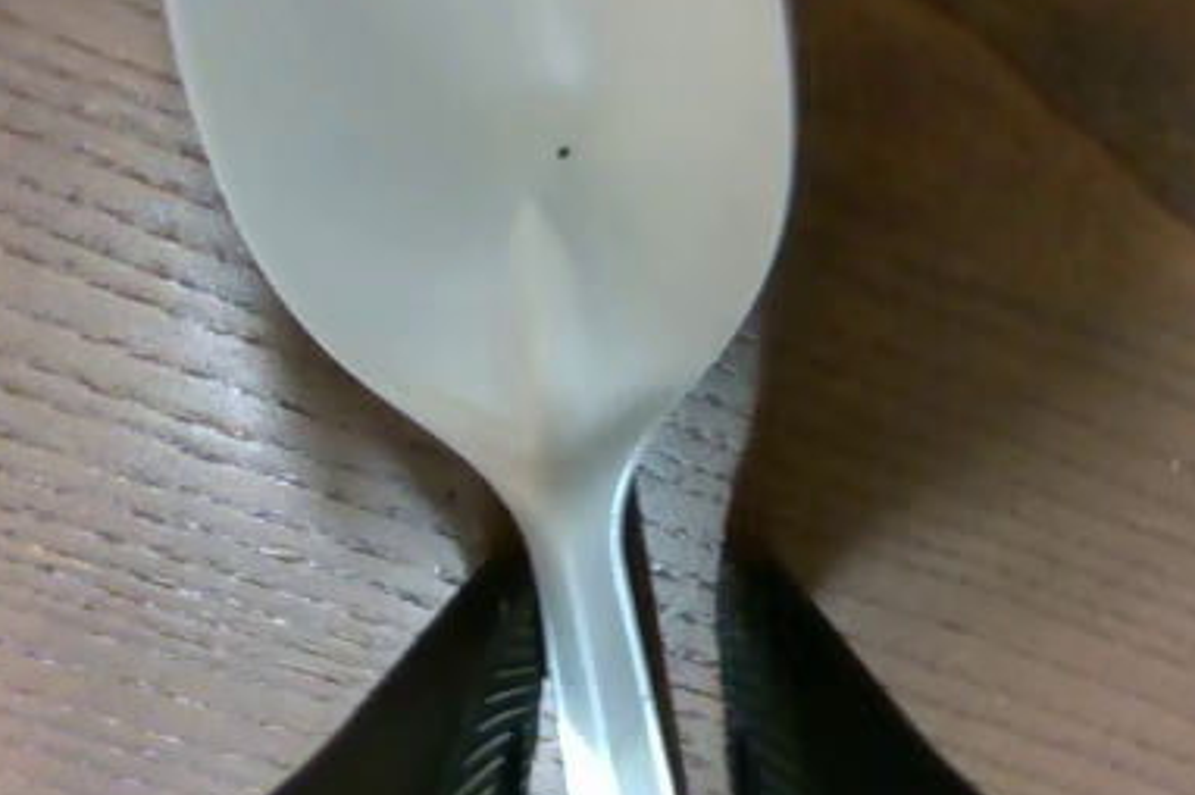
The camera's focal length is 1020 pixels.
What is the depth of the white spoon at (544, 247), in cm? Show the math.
True span ≈ 3.9 cm
Edges: (254, 247), (774, 247)
Span in pixels = 774 - 254 = 520 px
Distance = focal length · true span / span in pixels = 1020 · 3.9 / 520 = 7.7 cm
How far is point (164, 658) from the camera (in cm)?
10.2
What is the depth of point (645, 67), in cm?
7.2
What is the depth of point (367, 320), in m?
0.08
